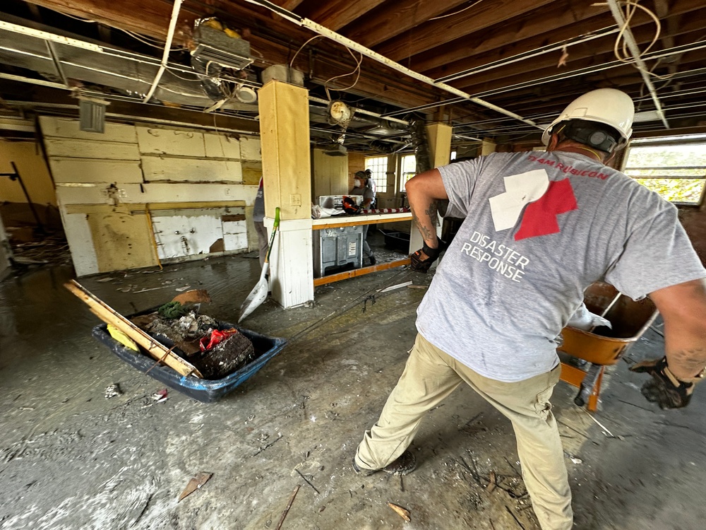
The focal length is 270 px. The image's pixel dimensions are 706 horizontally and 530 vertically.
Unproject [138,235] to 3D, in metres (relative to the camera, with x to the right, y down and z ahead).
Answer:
(-3.46, -0.47, 4.36)

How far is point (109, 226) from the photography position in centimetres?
409

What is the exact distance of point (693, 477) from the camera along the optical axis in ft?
4.72

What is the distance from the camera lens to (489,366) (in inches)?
38.2

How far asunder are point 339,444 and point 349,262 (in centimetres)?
285

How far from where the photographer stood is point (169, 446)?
1510 millimetres

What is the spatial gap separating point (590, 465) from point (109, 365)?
130 inches

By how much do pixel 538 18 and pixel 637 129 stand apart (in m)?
4.65

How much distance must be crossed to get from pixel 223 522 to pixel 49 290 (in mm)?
4223

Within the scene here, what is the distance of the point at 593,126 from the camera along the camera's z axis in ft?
3.28

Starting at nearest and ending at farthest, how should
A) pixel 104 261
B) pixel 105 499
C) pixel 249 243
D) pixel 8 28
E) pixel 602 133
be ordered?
pixel 602 133 → pixel 105 499 → pixel 8 28 → pixel 104 261 → pixel 249 243

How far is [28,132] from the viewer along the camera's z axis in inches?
190

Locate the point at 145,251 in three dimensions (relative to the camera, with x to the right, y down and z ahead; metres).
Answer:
(-3.43, -0.22, 4.45)

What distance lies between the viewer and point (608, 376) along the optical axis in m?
2.21

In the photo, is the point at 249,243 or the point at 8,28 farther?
the point at 249,243

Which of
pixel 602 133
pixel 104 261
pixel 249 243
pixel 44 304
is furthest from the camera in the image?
pixel 249 243

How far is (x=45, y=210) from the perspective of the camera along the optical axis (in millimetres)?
6277

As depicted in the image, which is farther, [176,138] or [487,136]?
[487,136]

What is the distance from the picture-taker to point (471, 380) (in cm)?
107

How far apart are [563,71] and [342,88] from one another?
2332mm

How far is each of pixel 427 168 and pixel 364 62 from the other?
1.83 meters

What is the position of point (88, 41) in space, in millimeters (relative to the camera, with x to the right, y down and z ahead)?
(-2052, -1734, 2094)
